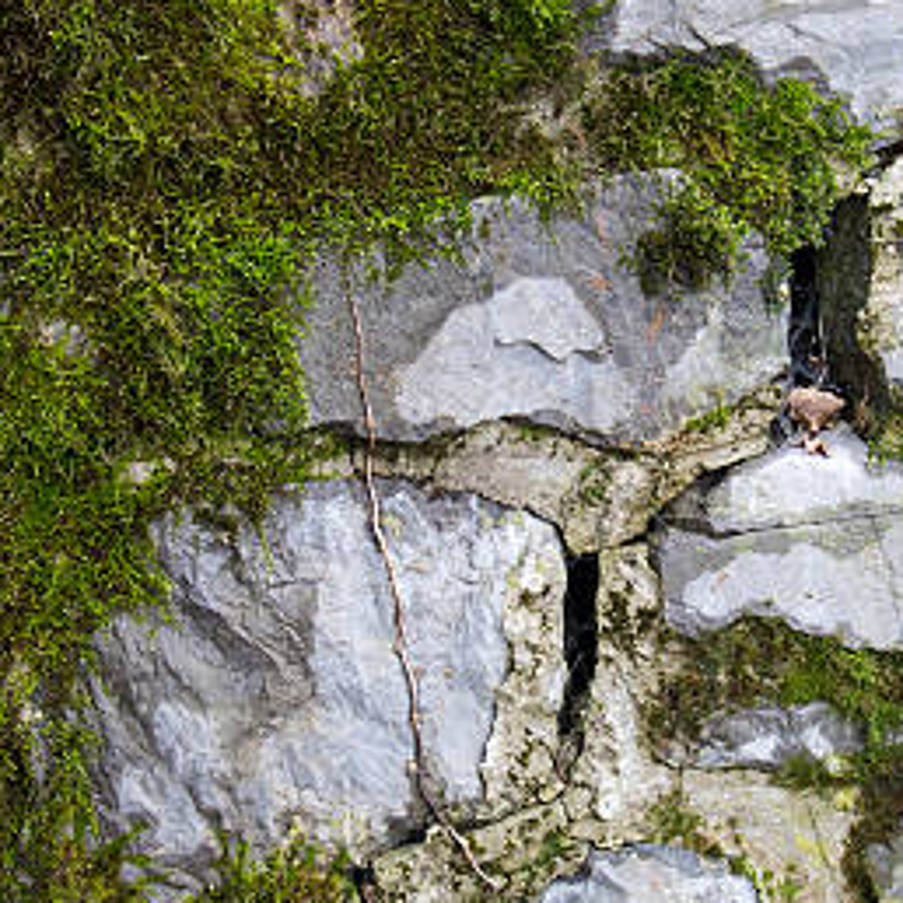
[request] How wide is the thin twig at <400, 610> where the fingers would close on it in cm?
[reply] 0.5 centimeters
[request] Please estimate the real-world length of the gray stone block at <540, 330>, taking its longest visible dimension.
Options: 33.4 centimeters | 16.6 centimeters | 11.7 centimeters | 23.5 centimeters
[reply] 23.5 centimeters
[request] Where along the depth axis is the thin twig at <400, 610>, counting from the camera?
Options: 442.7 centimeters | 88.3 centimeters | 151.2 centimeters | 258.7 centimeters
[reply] 88.3 centimeters
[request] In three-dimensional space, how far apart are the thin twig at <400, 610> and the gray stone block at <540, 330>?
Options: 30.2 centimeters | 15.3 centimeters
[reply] 15.3 centimeters
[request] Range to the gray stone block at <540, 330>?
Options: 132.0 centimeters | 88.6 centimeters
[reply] 88.6 centimeters
